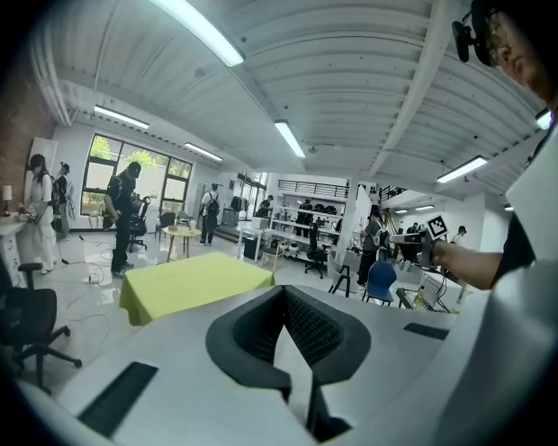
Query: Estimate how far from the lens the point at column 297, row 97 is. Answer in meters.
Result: 1.87 metres
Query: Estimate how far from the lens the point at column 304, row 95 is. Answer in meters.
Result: 1.80 metres
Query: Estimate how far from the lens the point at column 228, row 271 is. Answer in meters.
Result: 1.13 metres
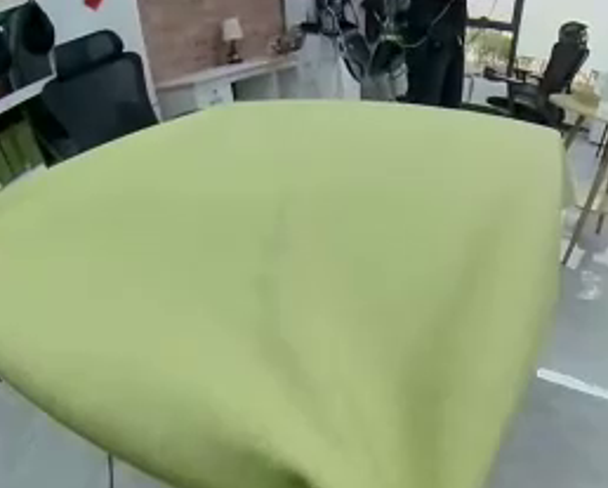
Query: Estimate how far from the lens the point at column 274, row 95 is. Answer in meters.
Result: 4.14 metres
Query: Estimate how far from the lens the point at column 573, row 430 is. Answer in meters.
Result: 1.00 metres
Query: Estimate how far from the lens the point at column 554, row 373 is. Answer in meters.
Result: 1.26 metres
